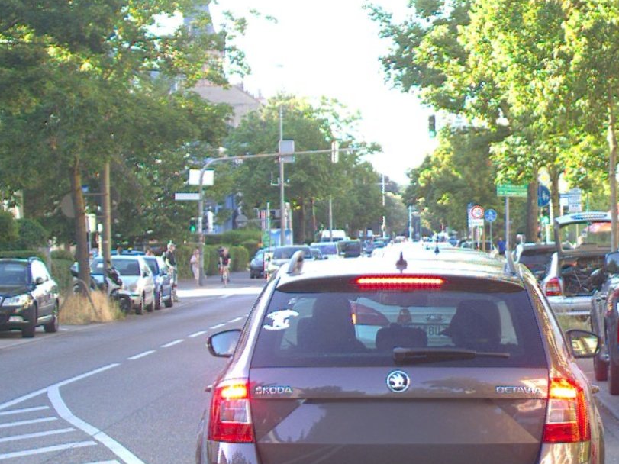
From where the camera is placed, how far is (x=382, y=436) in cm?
1022

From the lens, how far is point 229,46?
5840 centimetres

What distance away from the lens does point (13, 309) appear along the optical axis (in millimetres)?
48313

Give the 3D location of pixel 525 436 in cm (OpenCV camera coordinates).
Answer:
(85, 80, 1030)

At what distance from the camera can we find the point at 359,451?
10.2 m

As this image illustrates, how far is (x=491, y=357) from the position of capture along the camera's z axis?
10231 mm

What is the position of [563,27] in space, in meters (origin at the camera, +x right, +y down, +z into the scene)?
(3.46, -2.77, 35.63)

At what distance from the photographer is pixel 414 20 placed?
68560 millimetres

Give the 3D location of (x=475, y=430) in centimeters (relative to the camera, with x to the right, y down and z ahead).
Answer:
(65, 77, 1020)

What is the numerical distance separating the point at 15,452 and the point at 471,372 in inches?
395

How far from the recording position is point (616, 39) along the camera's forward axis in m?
36.5

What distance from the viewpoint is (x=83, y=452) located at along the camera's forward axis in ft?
63.9

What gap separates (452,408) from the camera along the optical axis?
10.2 meters

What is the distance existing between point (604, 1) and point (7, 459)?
12627 millimetres
